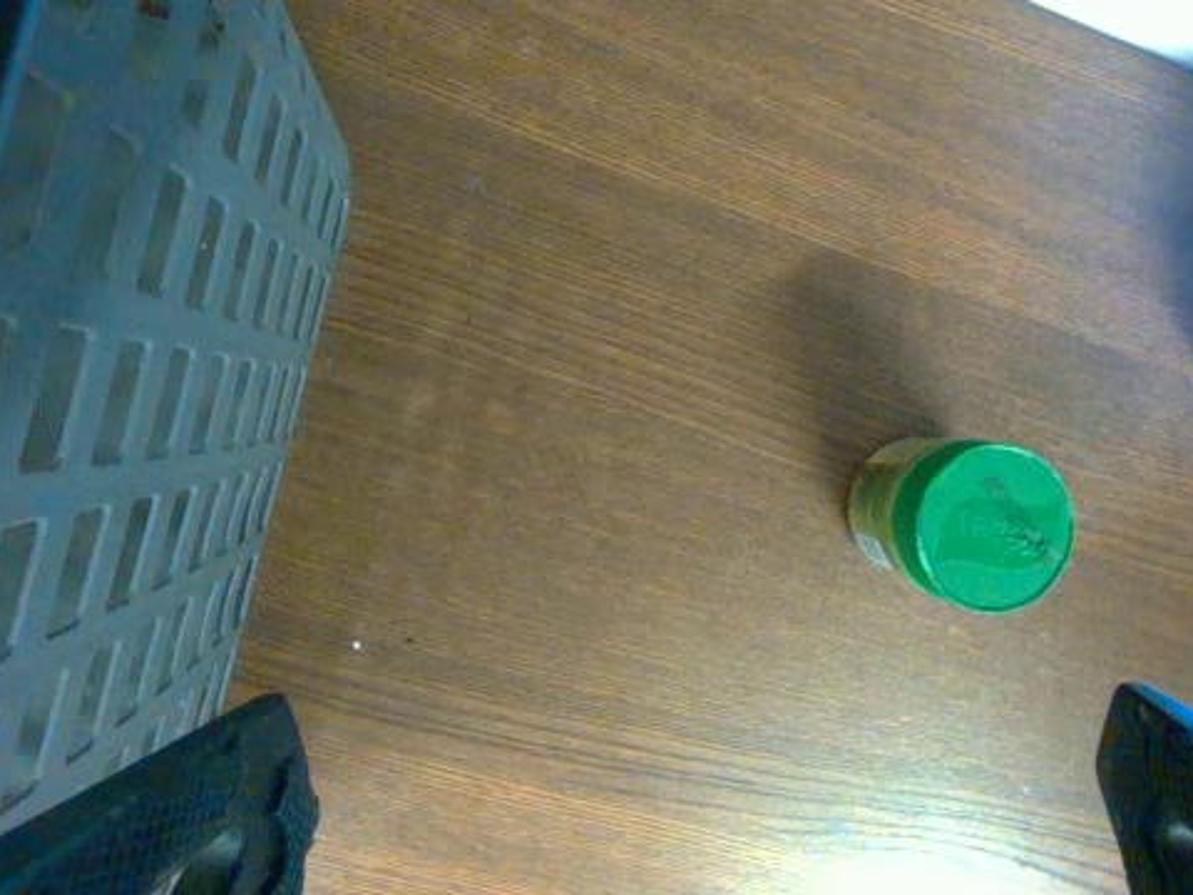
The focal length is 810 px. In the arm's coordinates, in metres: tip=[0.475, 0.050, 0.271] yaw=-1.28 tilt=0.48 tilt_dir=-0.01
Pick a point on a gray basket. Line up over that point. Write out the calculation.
Gray basket: at (123, 257)
Going straight down, the gripper lands at: (613, 524)
Offset right in the picture ≈ -0.105 m
Offset up in the picture ≈ 0.071 m
Picture right, in the arm's axes = (cos(yaw), sin(yaw)) = (cos(-1.28), sin(-1.28)) = (0.287, -0.958)
Picture up, in the arm's axes = (-sin(yaw), cos(yaw)) = (0.958, 0.287)
Move = offset right * picture right + offset up * picture up = -0.105 * (0.287, -0.958) + 0.071 * (0.958, 0.287) = (0.038, 0.121) m
Goal = tip + move = (0.475, 0.050) + (0.038, 0.121) = (0.513, 0.171) m
Length of the move = sqrt(0.038^2 + 0.121^2) = 0.127 m
Lined up to begin with (within 0.02 m)? 0.127 >= 0.02, so no
